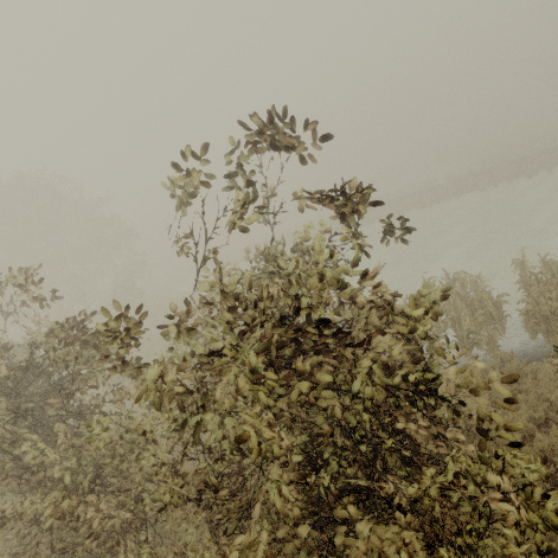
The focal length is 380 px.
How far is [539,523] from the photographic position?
264 cm

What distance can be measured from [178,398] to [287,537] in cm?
217

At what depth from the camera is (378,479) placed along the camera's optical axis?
454cm

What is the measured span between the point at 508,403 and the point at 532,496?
80cm

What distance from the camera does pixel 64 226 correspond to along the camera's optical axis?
29306 mm

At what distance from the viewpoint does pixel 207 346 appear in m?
6.78

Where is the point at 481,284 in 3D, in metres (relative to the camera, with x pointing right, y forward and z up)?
(8.02, 15.15, -0.26)

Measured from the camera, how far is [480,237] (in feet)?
78.2

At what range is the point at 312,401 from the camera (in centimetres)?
378

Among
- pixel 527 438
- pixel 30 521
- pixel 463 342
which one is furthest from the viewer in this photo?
pixel 463 342

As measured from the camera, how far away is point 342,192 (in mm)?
3714

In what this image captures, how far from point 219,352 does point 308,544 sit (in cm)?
225

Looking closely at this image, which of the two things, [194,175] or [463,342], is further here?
[463,342]

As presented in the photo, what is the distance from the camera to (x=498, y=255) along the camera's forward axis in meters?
20.1

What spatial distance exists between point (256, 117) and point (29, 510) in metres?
6.32

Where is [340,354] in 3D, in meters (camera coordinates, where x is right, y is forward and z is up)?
(0.67, 4.09, -0.83)

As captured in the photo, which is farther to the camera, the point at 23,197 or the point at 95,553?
the point at 23,197

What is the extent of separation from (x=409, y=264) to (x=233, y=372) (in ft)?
75.3

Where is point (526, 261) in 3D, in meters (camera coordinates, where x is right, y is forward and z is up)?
(9.02, 13.99, 0.62)

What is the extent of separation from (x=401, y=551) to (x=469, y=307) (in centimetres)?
1078

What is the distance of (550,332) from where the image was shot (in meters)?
10.7

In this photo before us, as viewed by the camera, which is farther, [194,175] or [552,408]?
[552,408]

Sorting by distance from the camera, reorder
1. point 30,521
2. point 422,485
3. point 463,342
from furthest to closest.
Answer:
point 463,342
point 30,521
point 422,485
